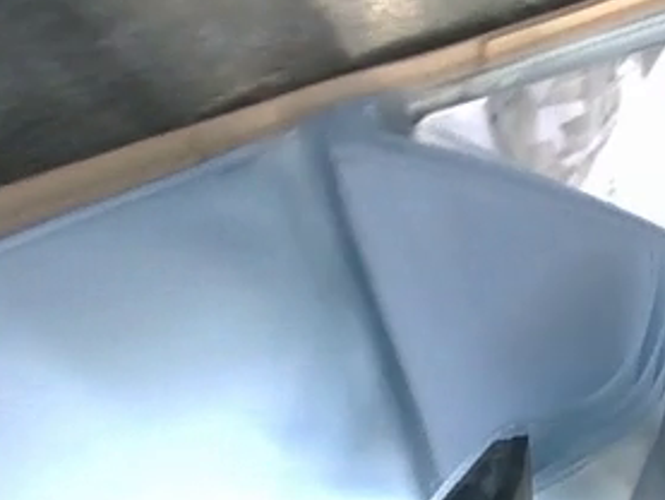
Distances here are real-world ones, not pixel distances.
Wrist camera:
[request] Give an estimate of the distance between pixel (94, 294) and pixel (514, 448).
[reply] around 6 centimeters
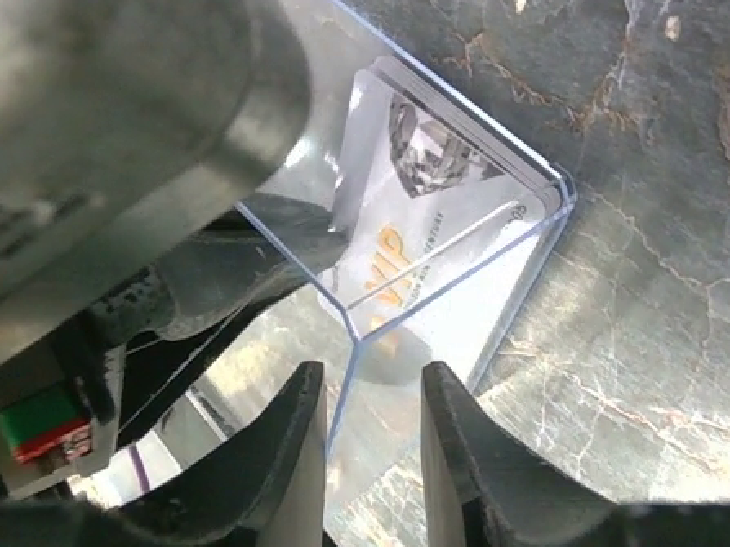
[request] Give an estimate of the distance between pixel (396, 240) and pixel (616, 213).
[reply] around 6 centimeters
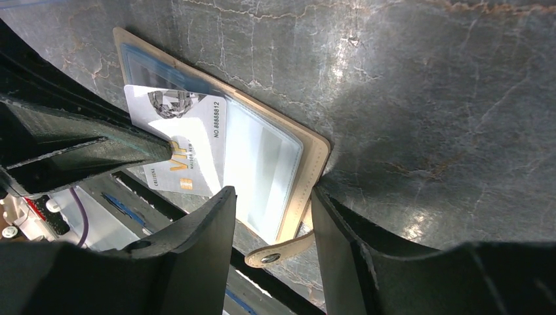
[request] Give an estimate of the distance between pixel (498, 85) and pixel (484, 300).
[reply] around 8 centimeters
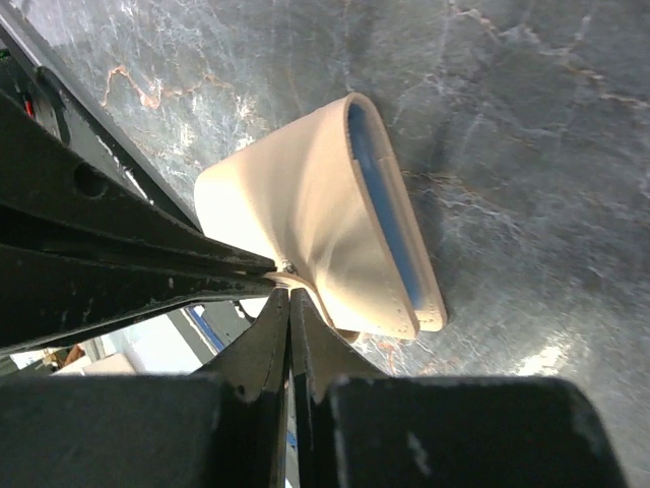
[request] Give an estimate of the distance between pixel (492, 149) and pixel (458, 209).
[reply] around 2 centimeters
